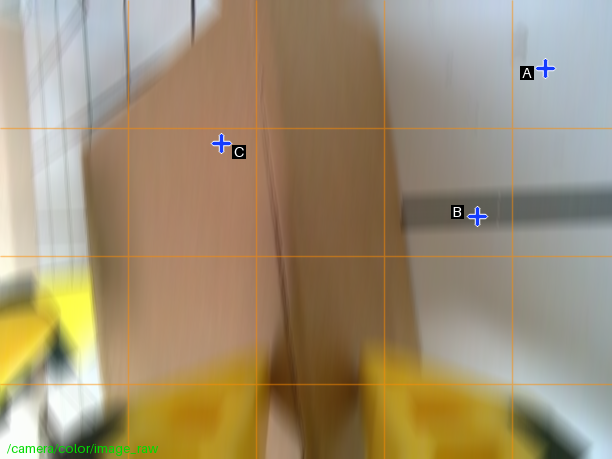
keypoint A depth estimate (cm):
9
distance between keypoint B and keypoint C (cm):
7
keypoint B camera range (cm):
11
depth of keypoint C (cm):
10
